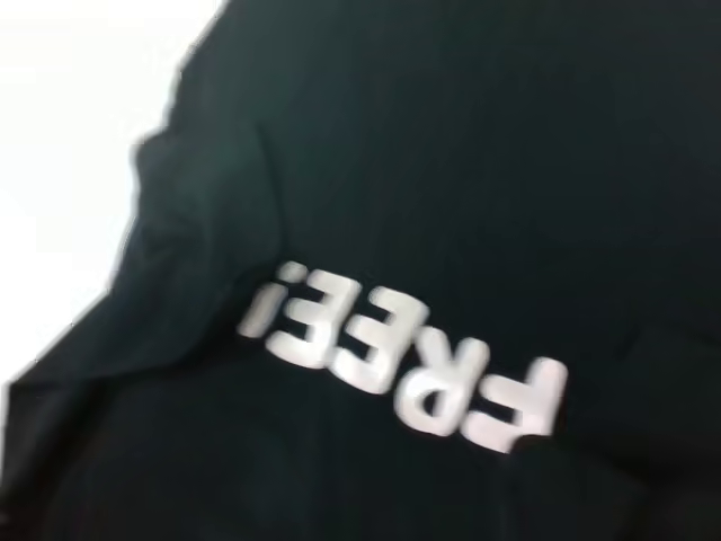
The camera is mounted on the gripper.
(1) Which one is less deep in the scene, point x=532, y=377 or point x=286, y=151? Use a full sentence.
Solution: Of point x=532, y=377 and point x=286, y=151, the camera is closer to point x=532, y=377.
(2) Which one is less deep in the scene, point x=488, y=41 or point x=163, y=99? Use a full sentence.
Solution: Of point x=488, y=41 and point x=163, y=99, the camera is closer to point x=488, y=41.
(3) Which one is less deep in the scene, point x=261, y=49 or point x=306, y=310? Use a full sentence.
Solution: Of point x=261, y=49 and point x=306, y=310, the camera is closer to point x=306, y=310.
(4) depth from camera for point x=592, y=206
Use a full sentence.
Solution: Point x=592, y=206 appears at a camera distance of 330 millimetres.
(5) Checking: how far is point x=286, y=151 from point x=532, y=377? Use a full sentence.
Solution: In the real scene, point x=286, y=151 and point x=532, y=377 are separated by 215 millimetres, point to point.
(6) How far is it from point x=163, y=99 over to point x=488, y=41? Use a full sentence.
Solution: As the crow flies, point x=163, y=99 to point x=488, y=41 is 242 millimetres.
